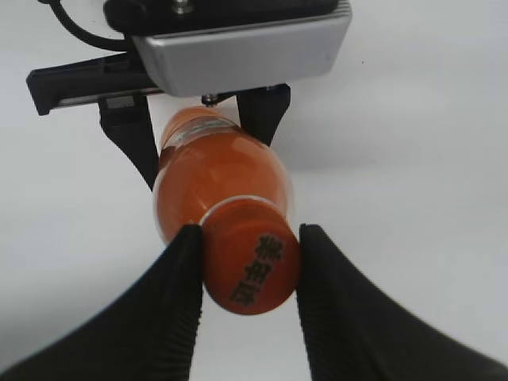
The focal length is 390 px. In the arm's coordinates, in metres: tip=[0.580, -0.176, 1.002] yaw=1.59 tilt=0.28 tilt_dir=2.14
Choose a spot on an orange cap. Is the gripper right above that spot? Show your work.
Orange cap: at (252, 265)
Spot straight below the gripper: (252, 257)
Error right in the picture ≈ -0.004 m
Error up in the picture ≈ 0.006 m (measured parallel to the ground, though from here the point appears below the landing spot)
Picture right, in the arm's axes = (cos(yaw), sin(yaw)) = (cos(1.59), sin(1.59)) = (-0.019, 1.000)
Picture up, in the arm's axes = (-sin(yaw), cos(yaw)) = (-1.000, -0.019)
Move = error right × picture right + error up × picture up = -0.004 × (-0.019, 1.000) + 0.006 × (-1.000, -0.019) = (-0.006, -0.004) m
Target = tip + move = (0.580, -0.176) + (-0.006, -0.004) = (0.574, -0.180) m
Length of the move = √((-0.006)² + (-0.004)²) = 0.007 m
Lined up (within 0.02 m)? 0.007 < 0.02, so yes
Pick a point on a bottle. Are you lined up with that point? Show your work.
Bottle: at (221, 174)
Spot straight below the gripper: (252, 257)
Error right in the picture ≈ -0.004 m
Error up in the picture ≈ 0.020 m
Picture right, in the arm's axes = (cos(yaw), sin(yaw)) = (cos(1.59), sin(1.59)) = (-0.019, 1.000)
Picture up, in the arm's axes = (-sin(yaw), cos(yaw)) = (-1.000, -0.019)
Move = error right × picture right + error up × picture up = -0.004 × (-0.019, 1.000) + 0.020 × (-1.000, -0.019) = (-0.020, -0.004) m
Target = tip + move = (0.580, -0.176) + (-0.020, -0.004) = (0.560, -0.180) m
Length of the move = √((-0.020)² + (-0.004)²) = 0.02040 m
Lined up (within 0.02 m)? 0.02040 ≥ 0.02, so no
